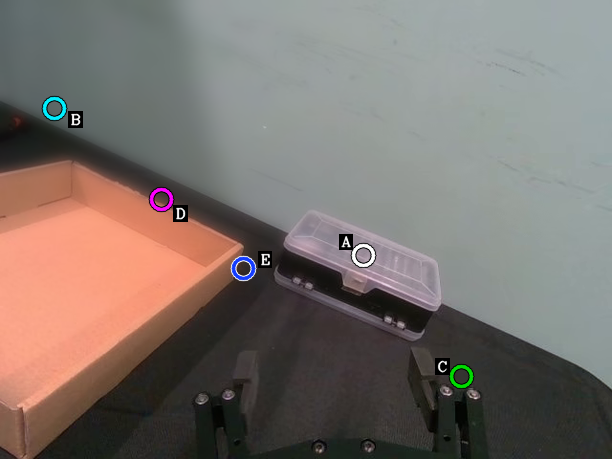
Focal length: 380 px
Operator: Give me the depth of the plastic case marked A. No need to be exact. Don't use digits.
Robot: Fifteen inches
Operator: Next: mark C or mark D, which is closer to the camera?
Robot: Mark C
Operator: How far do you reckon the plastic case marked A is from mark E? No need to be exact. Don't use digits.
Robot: Five inches
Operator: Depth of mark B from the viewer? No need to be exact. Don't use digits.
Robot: Thirty-four inches
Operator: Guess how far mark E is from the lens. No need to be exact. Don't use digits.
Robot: Fifteen inches
